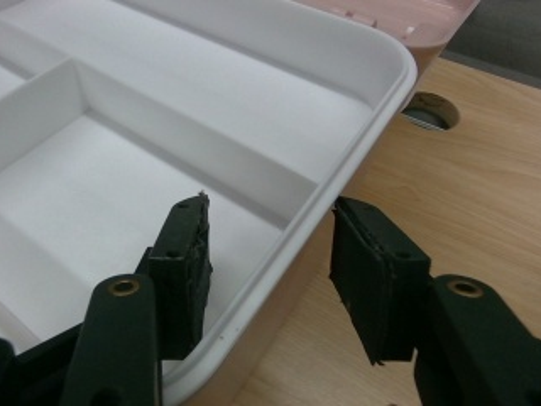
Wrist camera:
- For the log: distance between point (484, 389) and point (531, 239) (centimeters)? Answer in JSON.
- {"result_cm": 24.9}
- How far are point (301, 329) and point (526, 305) from each other (centimeters)? Answer in JSON.
- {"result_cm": 13.3}
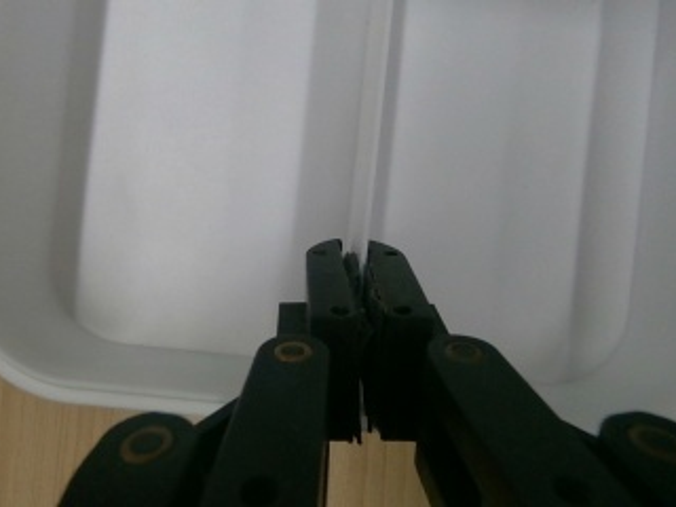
- For the log: distance between point (546, 222) and point (501, 36) (centimeters)? Answer in JSON.
- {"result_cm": 8.1}
- How far are point (132, 159) and point (91, 279) from each other (centimeters)? Answer in JSON.
- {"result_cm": 5.3}
